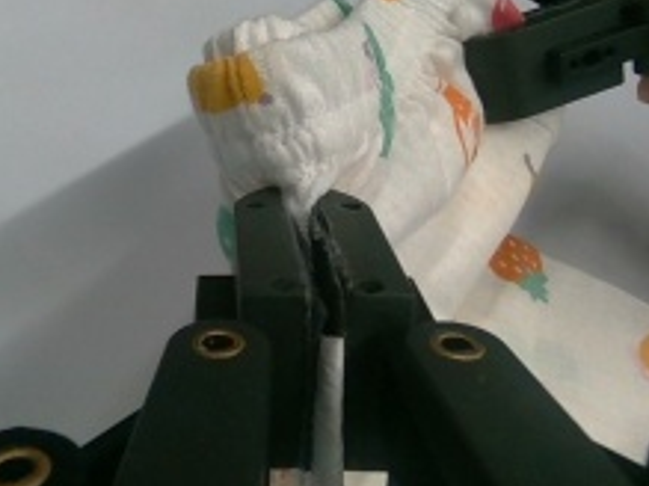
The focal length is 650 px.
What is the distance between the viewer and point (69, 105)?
20.3 centimetres

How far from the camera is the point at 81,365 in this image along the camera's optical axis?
150 mm

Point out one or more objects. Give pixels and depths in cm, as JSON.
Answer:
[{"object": "cloth", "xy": [324, 99], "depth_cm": 11.7}]

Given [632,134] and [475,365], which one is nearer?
[475,365]

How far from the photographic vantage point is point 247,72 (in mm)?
107

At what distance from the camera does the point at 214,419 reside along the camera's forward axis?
2.38 inches

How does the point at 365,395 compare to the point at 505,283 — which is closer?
the point at 365,395

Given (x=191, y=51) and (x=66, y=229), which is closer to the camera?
(x=66, y=229)

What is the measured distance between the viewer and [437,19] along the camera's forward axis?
16.7cm

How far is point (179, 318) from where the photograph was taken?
16.8cm

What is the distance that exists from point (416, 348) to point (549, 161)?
23.8 centimetres

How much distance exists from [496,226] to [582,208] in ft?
0.39

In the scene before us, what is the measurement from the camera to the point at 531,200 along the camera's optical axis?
26.6 centimetres

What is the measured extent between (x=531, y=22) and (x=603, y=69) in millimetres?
22

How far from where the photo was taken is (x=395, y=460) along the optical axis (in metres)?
0.08

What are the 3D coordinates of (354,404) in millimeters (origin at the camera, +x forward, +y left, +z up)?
(83, -3, -20)

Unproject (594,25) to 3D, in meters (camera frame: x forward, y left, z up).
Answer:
(0.173, -0.069, 0.057)

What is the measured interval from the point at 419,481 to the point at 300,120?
6.2cm
